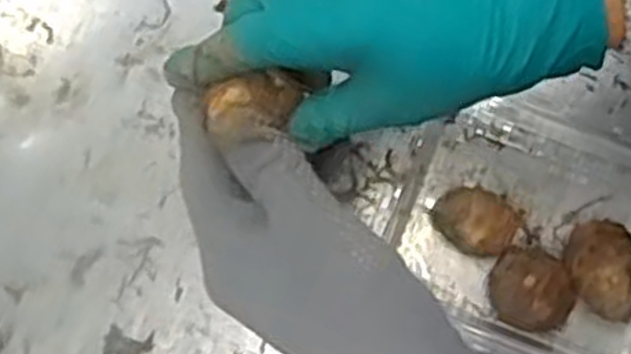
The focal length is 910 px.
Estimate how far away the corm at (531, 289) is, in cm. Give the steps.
Opposite edges: (487, 292), (576, 292)
Real size ≈ 4.8 cm
Size in pixels = 576 − 487 = 89 px
Depth = focal length × real size ÷ size in pixels = 910 × 4.8 ÷ 89 = 49.1 cm
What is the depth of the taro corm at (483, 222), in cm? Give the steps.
Opposite edges: (447, 190), (506, 249)
Real size ≈ 4.6 cm
Size in pixels = √((506 − 447)² + (249 − 190)²) = 83 px
Depth = focal length × real size ÷ size in pixels = 910 × 4.6 ÷ 83 = 50.4 cm
